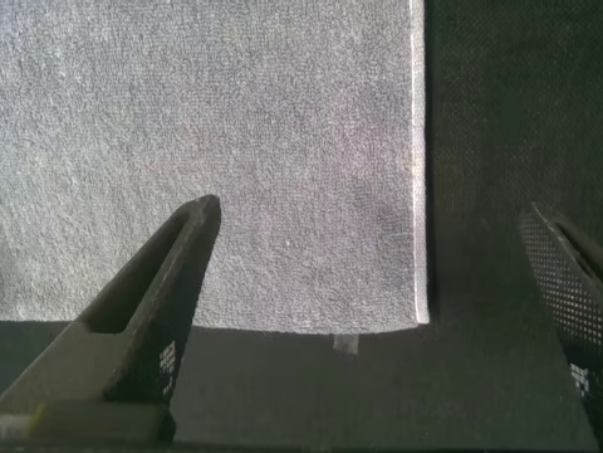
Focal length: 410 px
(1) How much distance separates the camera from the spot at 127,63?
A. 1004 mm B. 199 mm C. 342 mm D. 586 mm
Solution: B
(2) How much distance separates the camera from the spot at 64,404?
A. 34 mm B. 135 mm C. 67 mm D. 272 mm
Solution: C
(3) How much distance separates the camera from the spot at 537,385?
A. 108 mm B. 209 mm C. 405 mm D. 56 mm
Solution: B
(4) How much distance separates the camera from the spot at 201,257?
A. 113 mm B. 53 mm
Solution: A
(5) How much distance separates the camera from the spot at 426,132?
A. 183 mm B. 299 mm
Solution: A
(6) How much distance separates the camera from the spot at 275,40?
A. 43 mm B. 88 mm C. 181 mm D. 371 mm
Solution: C
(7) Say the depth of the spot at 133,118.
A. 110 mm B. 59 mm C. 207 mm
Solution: C
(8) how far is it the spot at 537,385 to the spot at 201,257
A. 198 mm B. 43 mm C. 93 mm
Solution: A
